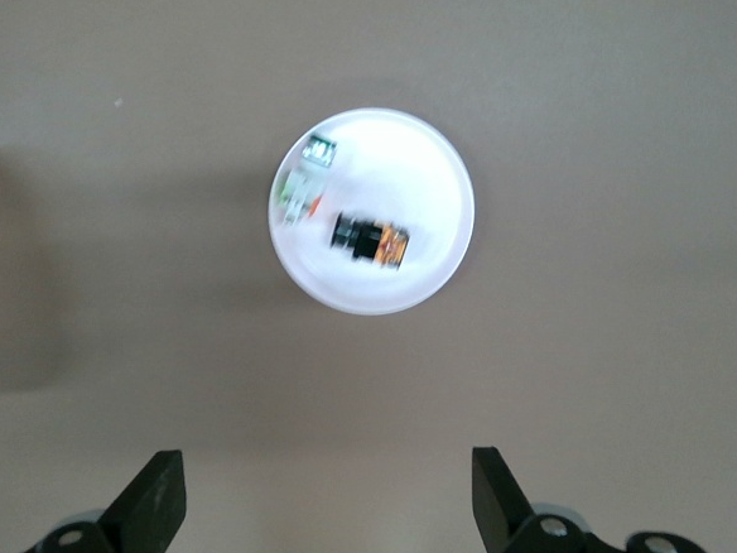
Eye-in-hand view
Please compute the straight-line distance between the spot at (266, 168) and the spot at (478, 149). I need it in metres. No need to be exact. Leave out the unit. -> 0.19
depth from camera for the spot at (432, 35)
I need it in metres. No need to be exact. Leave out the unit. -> 0.42
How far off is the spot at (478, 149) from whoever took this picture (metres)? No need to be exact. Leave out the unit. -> 0.44
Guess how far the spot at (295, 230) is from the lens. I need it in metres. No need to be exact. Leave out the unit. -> 0.46
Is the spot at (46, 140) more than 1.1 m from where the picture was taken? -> no
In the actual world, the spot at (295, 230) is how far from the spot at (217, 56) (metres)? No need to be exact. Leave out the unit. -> 0.17
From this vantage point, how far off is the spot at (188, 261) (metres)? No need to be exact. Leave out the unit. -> 0.48
